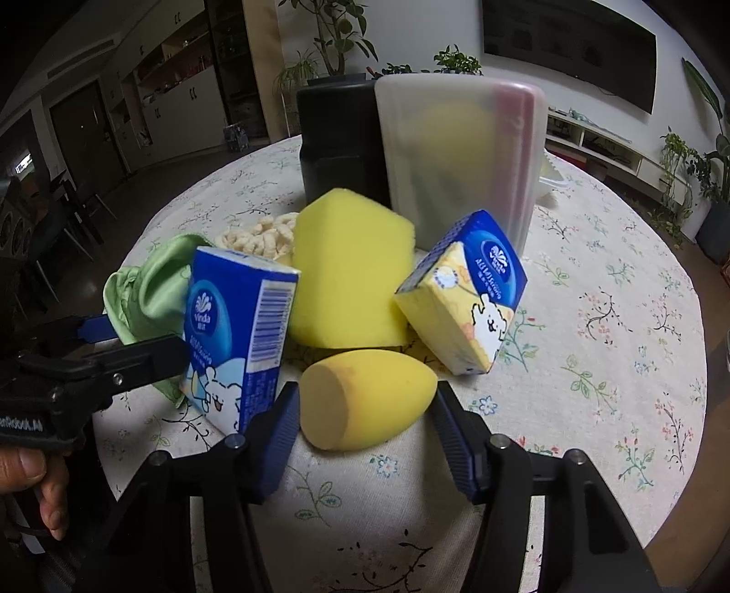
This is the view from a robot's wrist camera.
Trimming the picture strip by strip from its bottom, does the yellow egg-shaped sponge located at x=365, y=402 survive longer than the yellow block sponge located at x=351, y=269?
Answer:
no
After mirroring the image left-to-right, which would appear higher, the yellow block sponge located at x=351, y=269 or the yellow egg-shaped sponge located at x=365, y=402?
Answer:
the yellow block sponge
